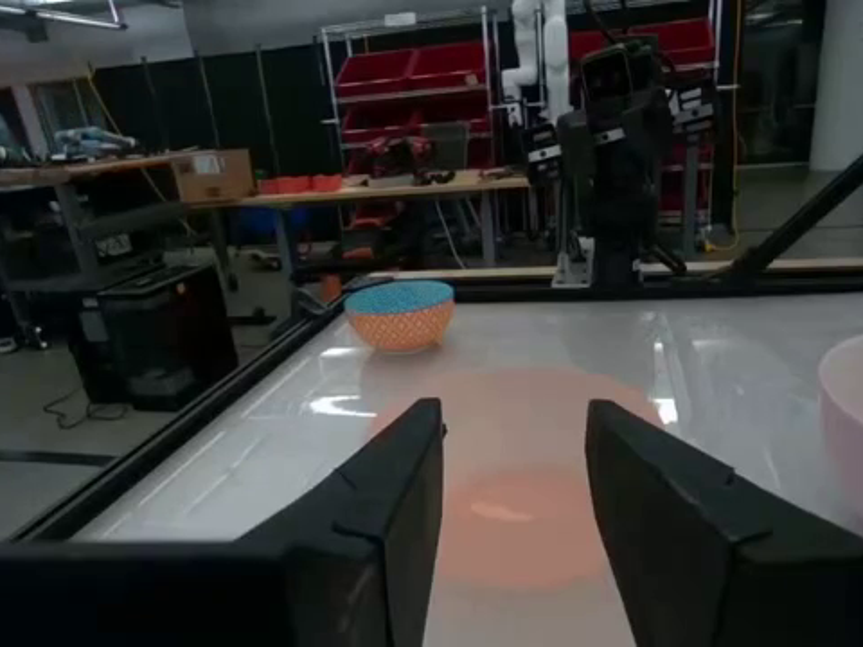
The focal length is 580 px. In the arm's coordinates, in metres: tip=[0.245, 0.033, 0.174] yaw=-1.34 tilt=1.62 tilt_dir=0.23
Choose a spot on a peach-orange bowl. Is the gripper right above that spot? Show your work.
Peach-orange bowl: pixel (515, 504)
Spot straight below the gripper: below the picture
Gap right in the picture ~ 0.001 m
Gap up in the picture ~ 0.233 m
Picture right, in the arm's axes = (cos(yaw), sin(yaw)) = (cos(-1.34), sin(-1.34)) = (0.229, -0.973)
Picture up, in the arm's axes = (-sin(yaw), cos(yaw)) = (0.973, 0.229)
Move = gap right * picture right + gap up * picture up = 0.001 * (0.229, -0.973) + 0.233 * (0.973, 0.229) = (0.227, 0.052) m
Target = tip + move = (0.245, 0.033) + (0.227, 0.052) = (0.472, 0.085) m
Distance to move = sqrt(0.227**2 + 0.052**2) = 0.233 m
Lined up (within 0.02 m)? 0.233 >= 0.02, so no
